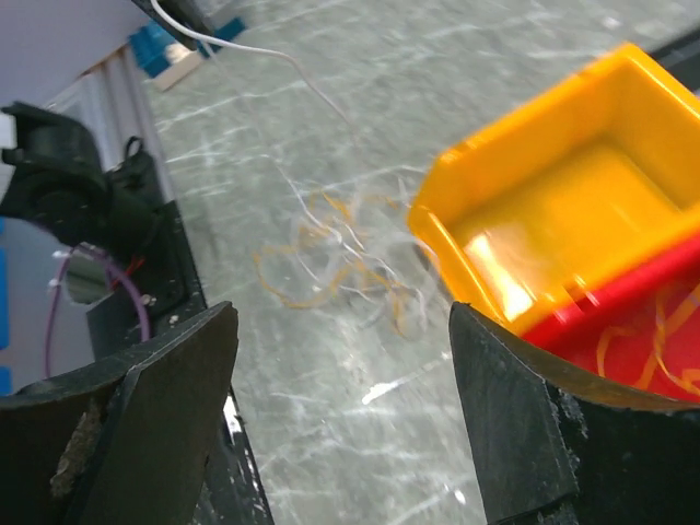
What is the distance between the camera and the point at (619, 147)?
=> The depth is 0.32 metres.
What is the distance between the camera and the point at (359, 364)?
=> The depth is 0.33 metres.
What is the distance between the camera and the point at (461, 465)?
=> The depth is 0.29 metres.
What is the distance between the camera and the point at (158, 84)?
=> The depth is 0.51 metres.
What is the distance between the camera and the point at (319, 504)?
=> The depth is 0.31 metres.
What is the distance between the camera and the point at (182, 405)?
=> The depth is 0.10 metres.
